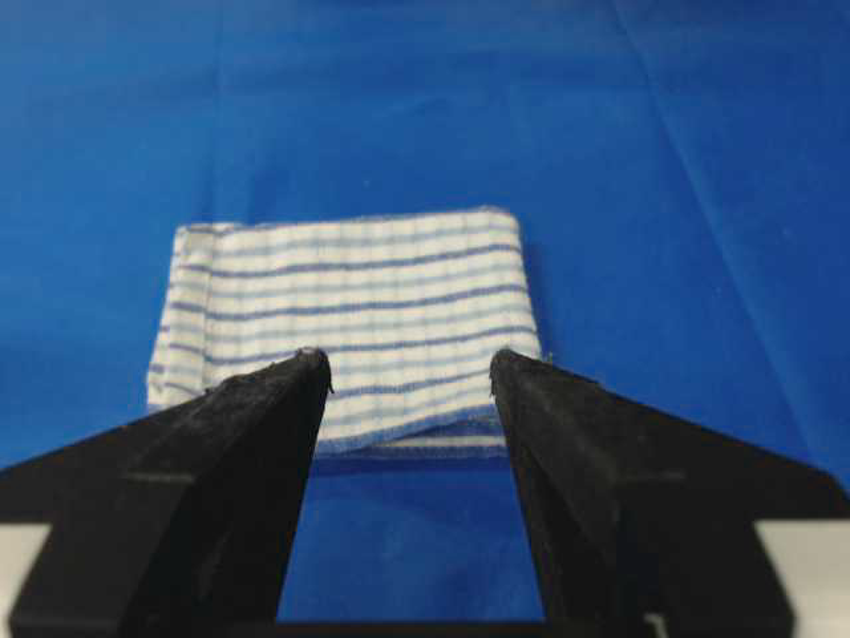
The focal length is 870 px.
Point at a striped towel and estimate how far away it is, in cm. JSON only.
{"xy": [408, 299], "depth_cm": 43.9}
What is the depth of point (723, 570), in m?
0.08
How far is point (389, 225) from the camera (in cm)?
46.6
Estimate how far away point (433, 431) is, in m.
0.39
